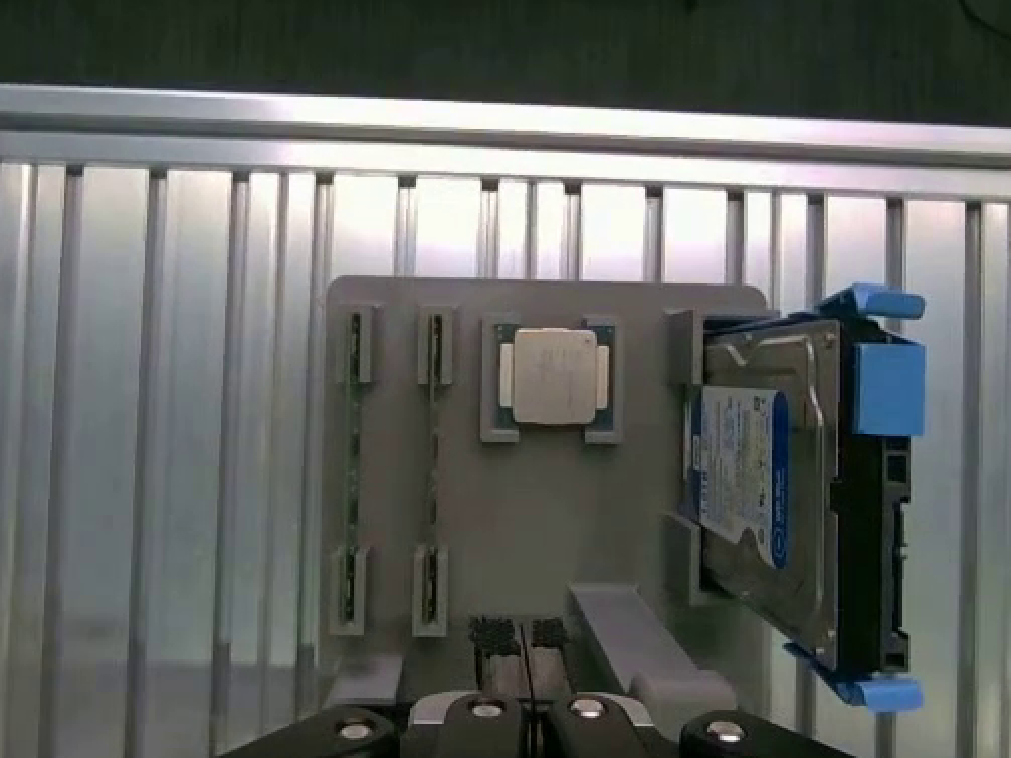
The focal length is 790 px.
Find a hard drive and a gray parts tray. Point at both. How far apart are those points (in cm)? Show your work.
Hard drive: pixel (752, 497), depth ≈ 28.1 cm
Gray parts tray: pixel (523, 519), depth ≈ 36.8 cm
Offset in the image plane ≈ 8.1 cm
Depth offset = 36.8 − 28.1 = 8.7 cm
Distance = √(offset in the image plane² + depth offset²) = √(8.1² + 8.7²) = 11.9 cm
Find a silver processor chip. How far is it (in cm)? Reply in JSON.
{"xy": [553, 376], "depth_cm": 35.7}
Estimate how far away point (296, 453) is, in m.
0.375
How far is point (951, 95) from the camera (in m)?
1.266
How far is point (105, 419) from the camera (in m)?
0.372
